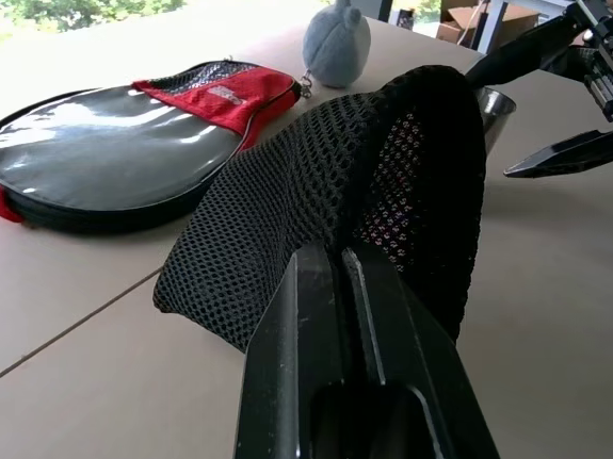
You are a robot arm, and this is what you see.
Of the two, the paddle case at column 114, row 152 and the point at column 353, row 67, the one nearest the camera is the paddle case at column 114, row 152.
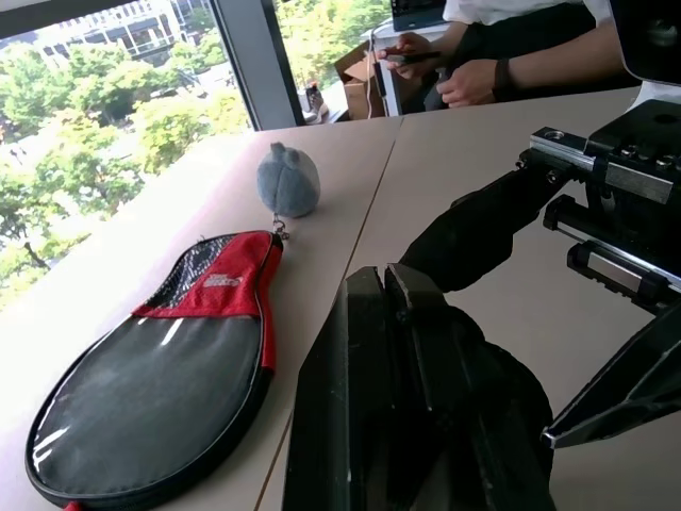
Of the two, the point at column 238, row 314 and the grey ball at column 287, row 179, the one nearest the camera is the point at column 238, row 314.
